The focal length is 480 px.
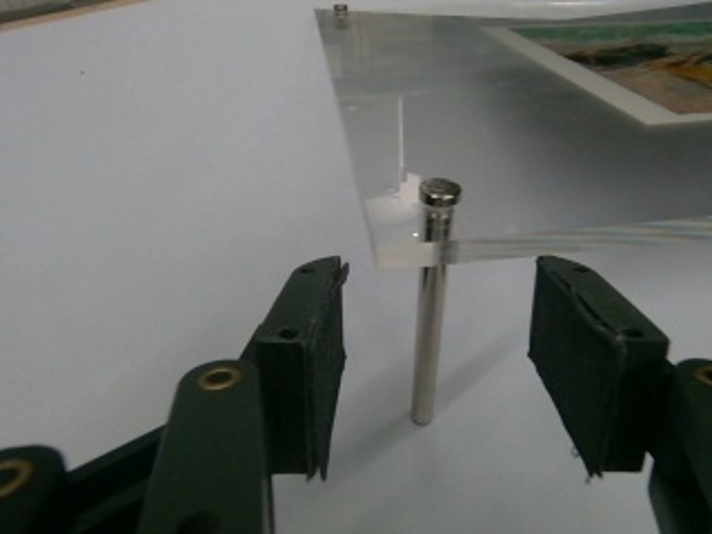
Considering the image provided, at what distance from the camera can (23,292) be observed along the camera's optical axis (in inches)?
6.38

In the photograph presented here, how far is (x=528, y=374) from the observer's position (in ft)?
0.452

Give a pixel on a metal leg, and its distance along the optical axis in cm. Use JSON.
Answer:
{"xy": [430, 334], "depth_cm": 9.7}

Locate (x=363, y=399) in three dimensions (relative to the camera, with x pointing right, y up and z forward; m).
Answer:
(0.002, -0.037, 0.135)

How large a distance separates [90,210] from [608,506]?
0.633 feet

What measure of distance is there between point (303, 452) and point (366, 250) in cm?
10.0

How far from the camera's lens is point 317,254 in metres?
0.168

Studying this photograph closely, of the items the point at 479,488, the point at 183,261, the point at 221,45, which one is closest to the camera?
the point at 479,488

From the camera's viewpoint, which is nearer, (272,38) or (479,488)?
(479,488)

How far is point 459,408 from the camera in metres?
0.132

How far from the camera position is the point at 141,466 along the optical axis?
0.068m

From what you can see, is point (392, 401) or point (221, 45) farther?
point (221, 45)

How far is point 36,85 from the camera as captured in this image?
0.239 meters

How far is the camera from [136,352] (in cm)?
14.7

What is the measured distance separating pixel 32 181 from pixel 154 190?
0.161 ft

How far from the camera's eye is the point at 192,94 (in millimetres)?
233

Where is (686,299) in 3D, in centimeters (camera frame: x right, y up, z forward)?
(11.0, -1.1, 15.3)

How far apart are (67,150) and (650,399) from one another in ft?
0.738
